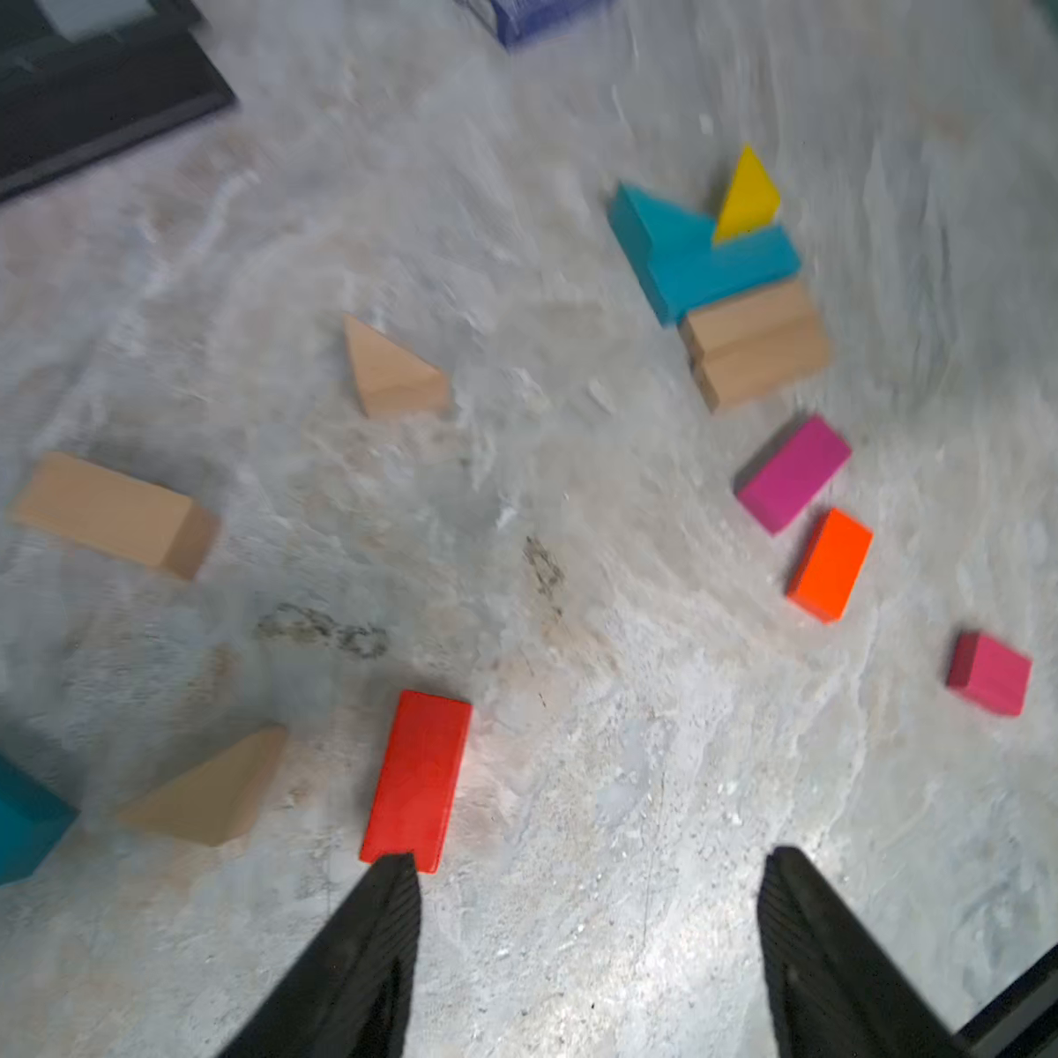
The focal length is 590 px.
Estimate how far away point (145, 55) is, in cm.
27.7
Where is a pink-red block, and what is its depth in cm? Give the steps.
Location: (987, 666)
Edge pixels: (980, 705), (1001, 642)
Apparent span = √((1001 - 980)² + (705 - 642)²) = 66 px
Actual span ≈ 3.2 cm
Depth = focal length · actual span / apparent span = 590 · 3.2 / 66 = 28.6 cm
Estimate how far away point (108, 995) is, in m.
0.22
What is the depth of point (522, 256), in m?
0.32
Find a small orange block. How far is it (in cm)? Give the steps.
Location: (823, 585)
Edge pixels: (810, 613), (853, 519)
Apparent span = √((853 - 810)² + (613 - 519)²) = 103 px
Actual span ≈ 5.2 cm
Depth = focal length · actual span / apparent span = 590 · 5.2 / 103 = 29.8 cm
